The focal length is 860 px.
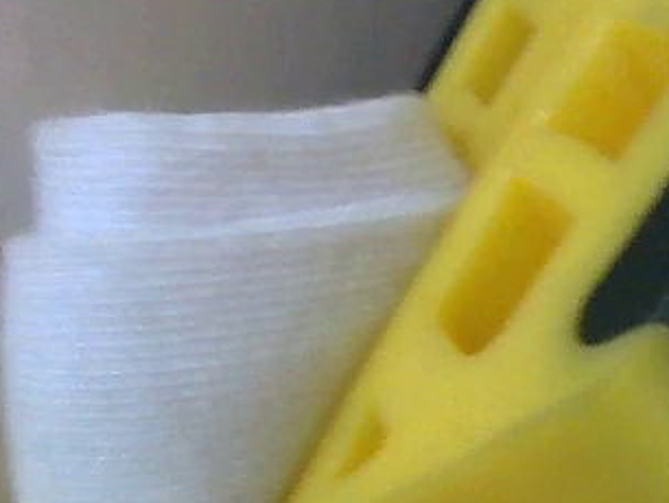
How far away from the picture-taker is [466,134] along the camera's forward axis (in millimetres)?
63

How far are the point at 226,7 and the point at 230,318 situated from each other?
50 millimetres

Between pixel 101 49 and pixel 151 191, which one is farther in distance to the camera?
pixel 101 49

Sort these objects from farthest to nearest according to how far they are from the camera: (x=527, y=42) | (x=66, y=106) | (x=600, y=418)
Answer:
(x=66, y=106) → (x=527, y=42) → (x=600, y=418)

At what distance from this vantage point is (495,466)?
0.044 metres

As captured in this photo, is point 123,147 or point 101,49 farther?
point 101,49

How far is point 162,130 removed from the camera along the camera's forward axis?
5.6 centimetres

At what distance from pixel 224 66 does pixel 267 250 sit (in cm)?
4.5

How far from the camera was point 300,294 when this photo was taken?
0.056 meters

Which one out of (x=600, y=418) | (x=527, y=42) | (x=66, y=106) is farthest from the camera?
(x=66, y=106)

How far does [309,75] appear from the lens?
0.329 ft

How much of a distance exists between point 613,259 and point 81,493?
0.036 meters

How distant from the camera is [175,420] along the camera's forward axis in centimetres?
5.5

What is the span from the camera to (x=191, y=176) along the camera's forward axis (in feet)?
0.183

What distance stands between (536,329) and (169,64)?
2.36 inches

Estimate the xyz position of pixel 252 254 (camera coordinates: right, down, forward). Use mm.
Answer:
(-5, 0, 54)

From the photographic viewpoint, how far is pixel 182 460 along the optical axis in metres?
0.055

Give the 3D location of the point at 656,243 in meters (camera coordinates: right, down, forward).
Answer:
(0.014, 0.000, 0.038)

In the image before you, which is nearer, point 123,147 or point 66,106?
point 123,147

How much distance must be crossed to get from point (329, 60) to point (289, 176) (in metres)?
0.048

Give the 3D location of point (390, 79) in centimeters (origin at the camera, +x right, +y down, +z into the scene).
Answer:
(0.7, -2.1, 10.7)

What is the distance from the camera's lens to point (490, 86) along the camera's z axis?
65mm
